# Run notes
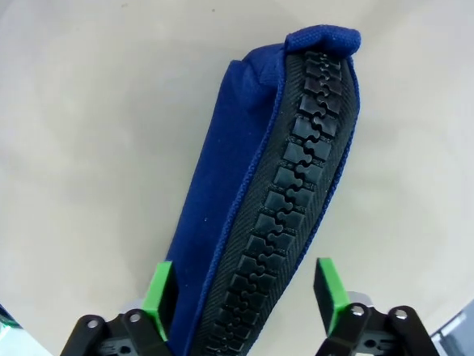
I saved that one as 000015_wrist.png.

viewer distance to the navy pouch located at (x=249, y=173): 9.6 centimeters
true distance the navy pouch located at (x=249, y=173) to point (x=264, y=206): 1.2 centimeters
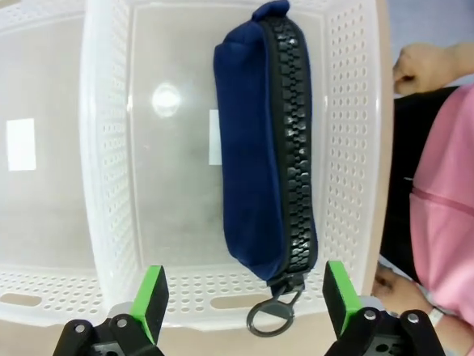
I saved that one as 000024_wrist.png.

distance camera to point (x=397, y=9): 119.0 centimeters
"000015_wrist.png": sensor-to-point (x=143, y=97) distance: 17.6 centimeters
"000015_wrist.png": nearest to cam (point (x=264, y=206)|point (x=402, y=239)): point (x=264, y=206)
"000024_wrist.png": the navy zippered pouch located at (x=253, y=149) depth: 21.6 centimeters
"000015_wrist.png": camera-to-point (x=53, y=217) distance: 20.4 centimeters
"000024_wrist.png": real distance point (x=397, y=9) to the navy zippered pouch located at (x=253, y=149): 153.9 centimeters
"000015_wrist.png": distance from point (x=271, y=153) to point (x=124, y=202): 13.9 centimeters
